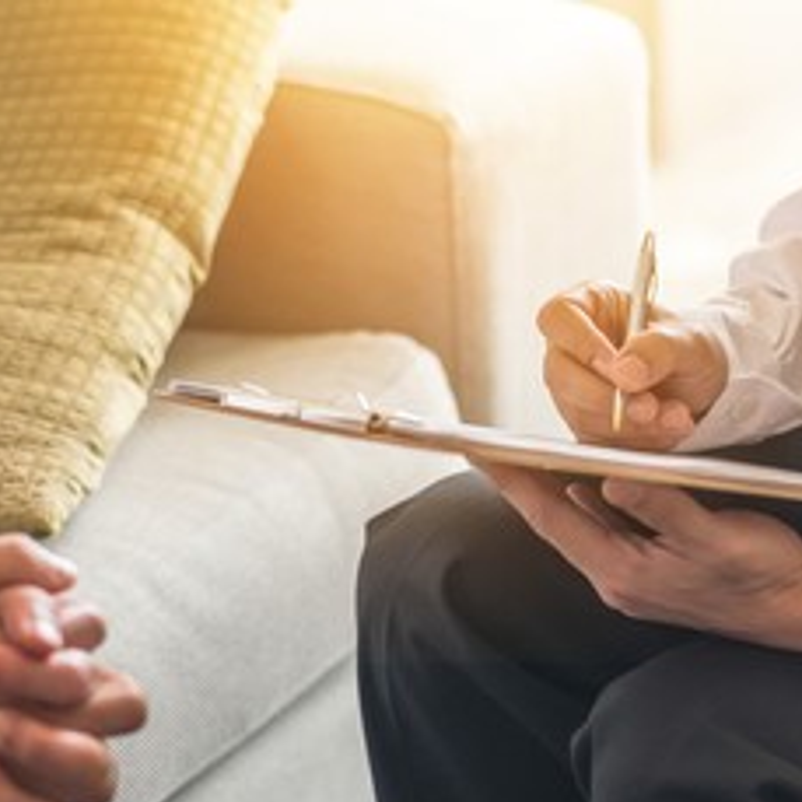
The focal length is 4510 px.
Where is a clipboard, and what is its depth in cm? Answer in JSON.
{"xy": [583, 457], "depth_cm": 154.2}
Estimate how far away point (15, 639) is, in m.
1.428
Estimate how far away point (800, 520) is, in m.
1.674
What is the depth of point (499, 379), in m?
2.176
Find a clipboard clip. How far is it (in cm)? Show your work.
Location: (288, 408)
Opposite edges: (159, 390), (418, 425)
Apparent size = √((418 − 159)² + (425 − 390)²) = 261 px
True size ≈ 8.9 cm
Depth = focal length × true size ÷ apparent size = 4510 × 8.9 ÷ 261 = 153.8 cm
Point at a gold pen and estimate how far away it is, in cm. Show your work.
Location: (639, 309)
Opposite edges: (614, 429), (653, 232)
Apparent size = √((653 − 614)² + (429 − 232)²) = 201 px
True size ≈ 7.6 cm
Depth = focal length × true size ÷ apparent size = 4510 × 7.6 ÷ 201 = 170.5 cm
